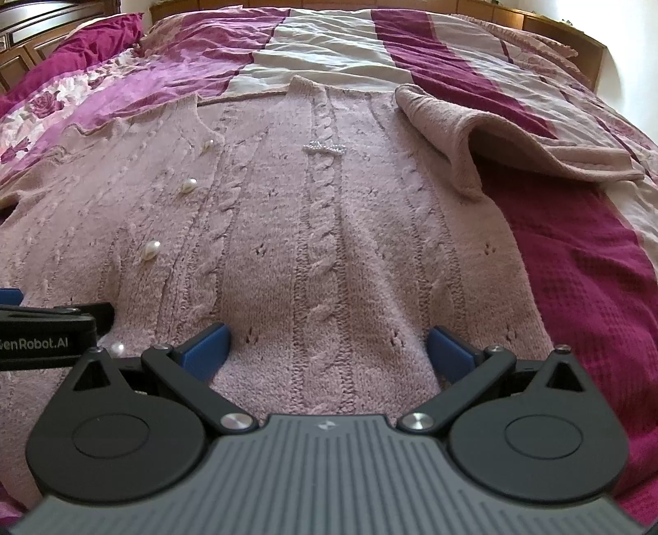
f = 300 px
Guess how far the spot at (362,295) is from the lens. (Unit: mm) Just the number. 146
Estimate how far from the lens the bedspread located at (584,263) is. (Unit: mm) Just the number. 156
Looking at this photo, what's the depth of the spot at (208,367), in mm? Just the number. 112
